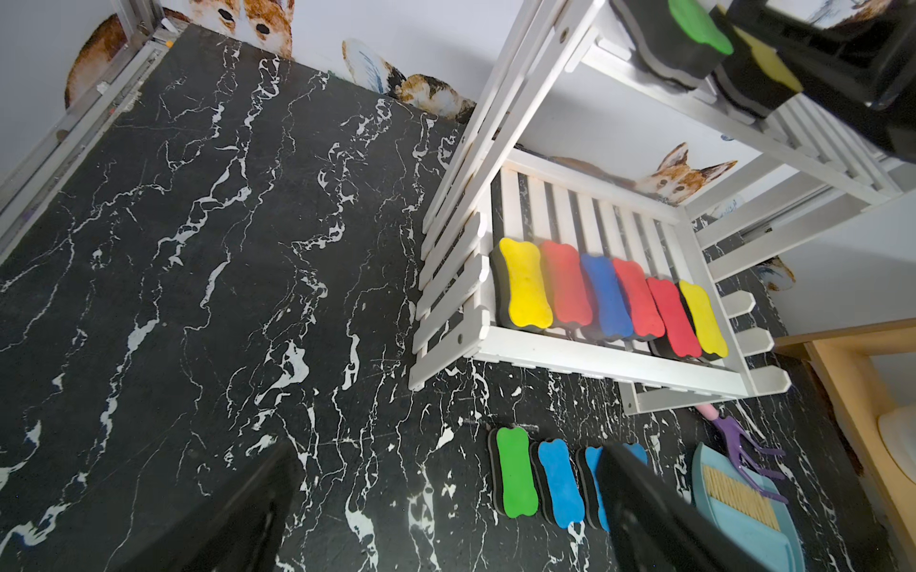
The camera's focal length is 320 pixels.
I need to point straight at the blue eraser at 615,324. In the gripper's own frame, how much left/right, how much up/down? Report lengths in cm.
13.4 cm to the right; 5.8 cm down
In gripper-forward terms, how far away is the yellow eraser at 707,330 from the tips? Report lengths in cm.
18.3 cm
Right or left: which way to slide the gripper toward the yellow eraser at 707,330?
right
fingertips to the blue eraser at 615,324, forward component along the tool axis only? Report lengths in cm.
15.1 cm
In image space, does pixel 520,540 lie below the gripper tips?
yes
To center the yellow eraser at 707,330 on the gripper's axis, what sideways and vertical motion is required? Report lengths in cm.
24.2 cm to the right; 8.6 cm down
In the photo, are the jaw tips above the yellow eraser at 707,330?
no
